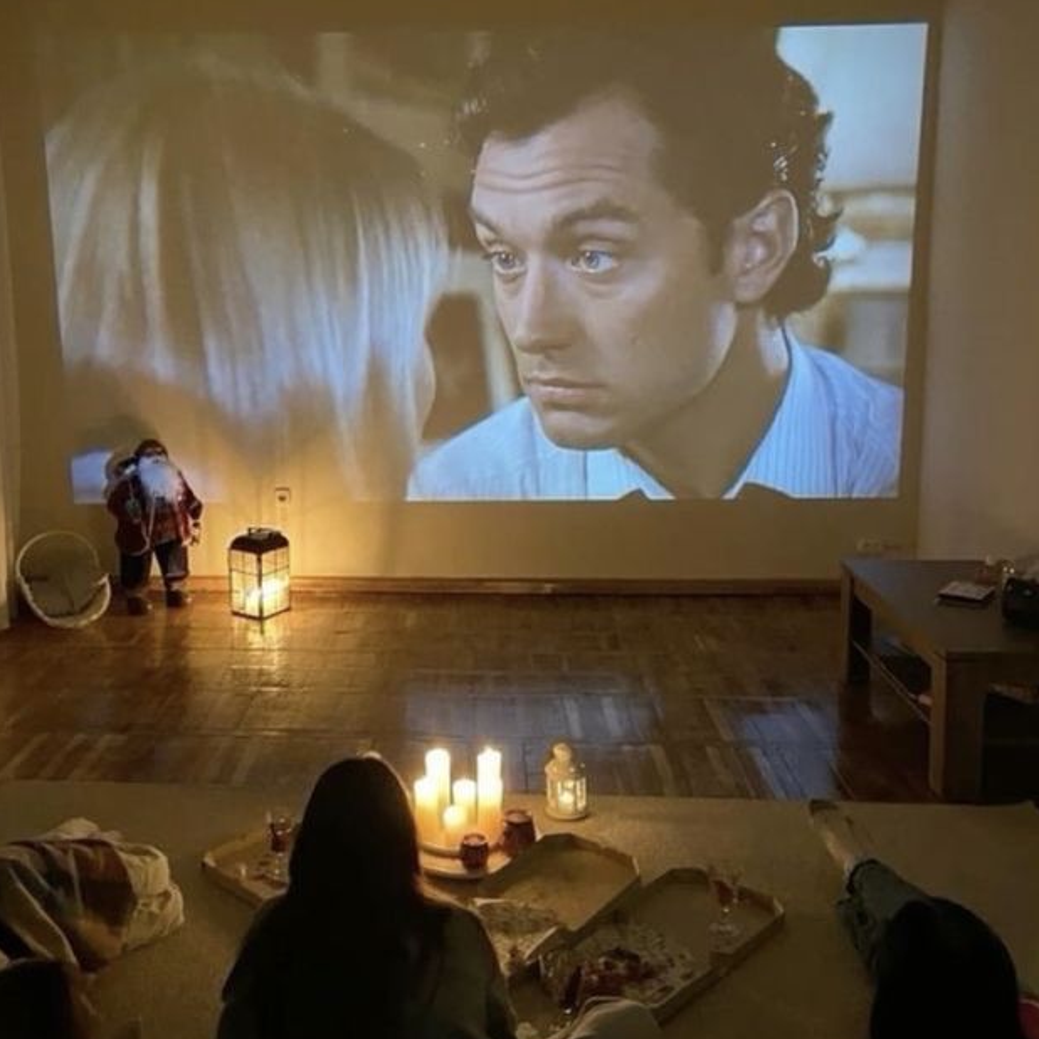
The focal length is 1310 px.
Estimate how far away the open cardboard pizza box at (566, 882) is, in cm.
272.5
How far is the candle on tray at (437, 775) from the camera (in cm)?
286.1
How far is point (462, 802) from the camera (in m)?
2.863
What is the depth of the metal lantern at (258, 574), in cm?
487.9
